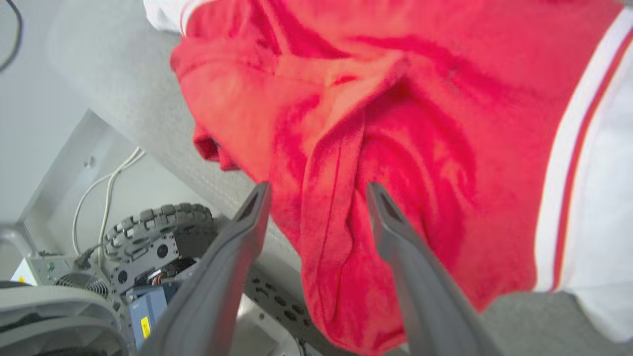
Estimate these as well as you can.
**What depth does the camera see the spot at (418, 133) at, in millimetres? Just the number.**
139

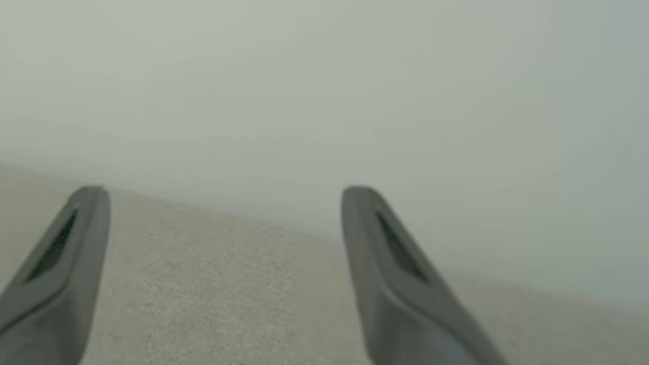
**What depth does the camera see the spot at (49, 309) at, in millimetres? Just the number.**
77

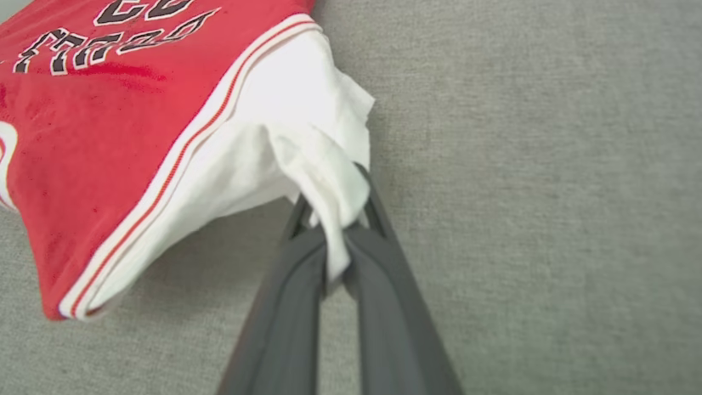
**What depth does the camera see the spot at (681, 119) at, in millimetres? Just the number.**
157

